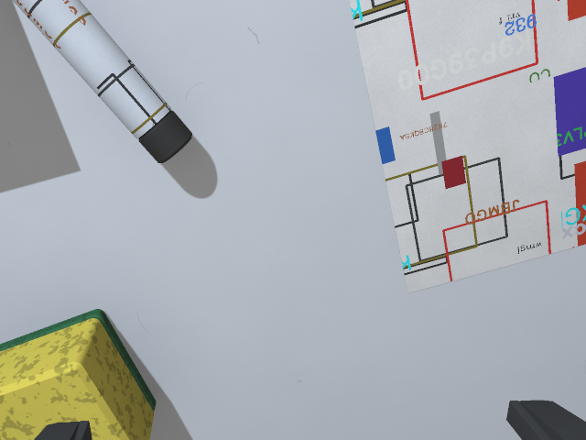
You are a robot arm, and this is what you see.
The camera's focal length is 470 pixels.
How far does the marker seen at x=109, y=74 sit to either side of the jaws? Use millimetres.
left by 50 millimetres

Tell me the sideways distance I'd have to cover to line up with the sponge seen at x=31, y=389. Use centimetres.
left by 8.3 centimetres

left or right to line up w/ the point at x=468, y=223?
right

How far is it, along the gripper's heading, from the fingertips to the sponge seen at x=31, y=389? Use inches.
2.6 inches

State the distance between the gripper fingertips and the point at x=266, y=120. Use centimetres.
11.0 centimetres

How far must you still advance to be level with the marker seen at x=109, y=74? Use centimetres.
8.3 centimetres

